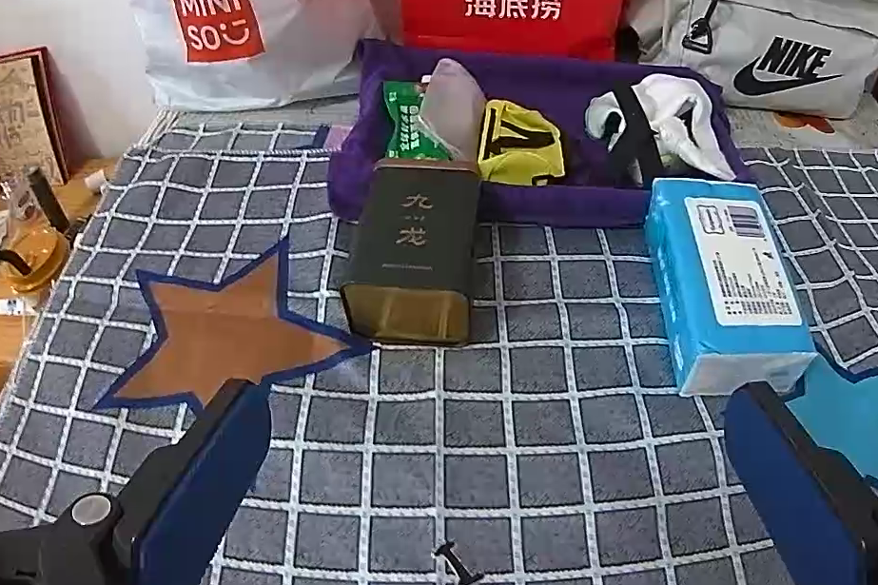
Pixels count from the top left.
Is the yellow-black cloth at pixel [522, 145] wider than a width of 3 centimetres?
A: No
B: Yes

B: Yes

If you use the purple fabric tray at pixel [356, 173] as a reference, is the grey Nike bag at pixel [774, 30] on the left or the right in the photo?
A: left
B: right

B: right

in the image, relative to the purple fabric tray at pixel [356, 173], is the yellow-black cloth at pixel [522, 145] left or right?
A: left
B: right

B: right

